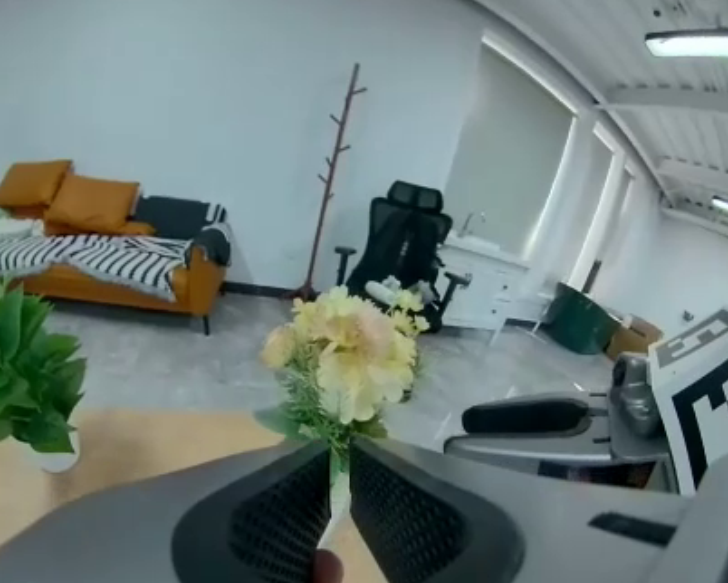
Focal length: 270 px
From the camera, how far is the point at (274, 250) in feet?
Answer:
Somewhere near 6.0 ft.
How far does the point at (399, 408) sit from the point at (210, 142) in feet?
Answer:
It comes to 6.2 ft.
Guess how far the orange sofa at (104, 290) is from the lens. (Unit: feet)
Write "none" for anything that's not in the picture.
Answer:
The depth is 3.3 ft.
